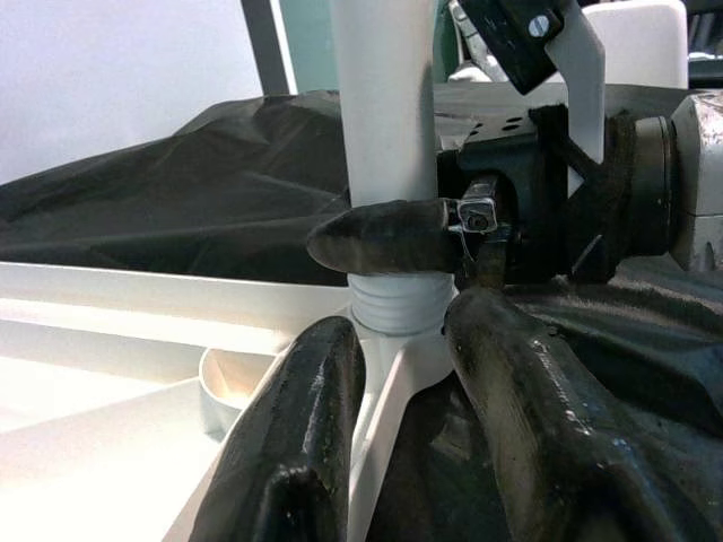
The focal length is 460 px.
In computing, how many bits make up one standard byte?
A standard byte is made up of eight bits.

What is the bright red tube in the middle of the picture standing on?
The tube is white, not red; it stands on a white plastic piece.

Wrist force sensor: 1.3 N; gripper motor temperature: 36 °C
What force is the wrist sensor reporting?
The wrist sensor is reporting a force of 1.3 N.

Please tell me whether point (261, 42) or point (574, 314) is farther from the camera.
Of the two, point (261, 42) and point (574, 314), the farther is point (261, 42).

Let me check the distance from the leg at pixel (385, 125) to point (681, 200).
The real-world distance between the leg at pixel (385, 125) and point (681, 200) is approximately 9.8 cm.

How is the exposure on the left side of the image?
It is very bright there, with some of the white surfaces washed out.

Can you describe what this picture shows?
A robot gripper with dark fingers is near a white tube standing on a white plastic piece, with another robot gripper beside the tube and dark sheeting behind.

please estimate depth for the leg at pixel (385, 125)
The leg at pixel (385, 125) is at a depth of 16.3 cm.

